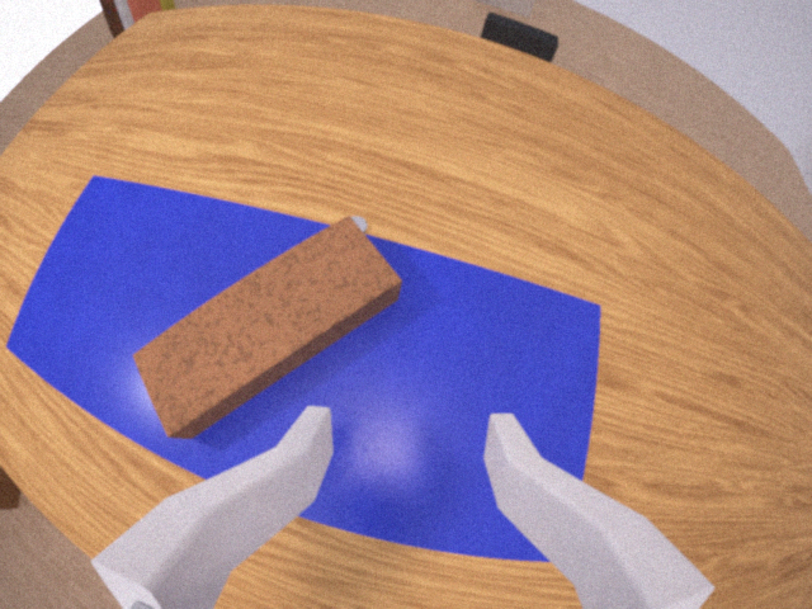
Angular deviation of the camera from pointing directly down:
22 deg
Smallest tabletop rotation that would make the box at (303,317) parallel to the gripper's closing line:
40 deg
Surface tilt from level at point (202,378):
0 deg
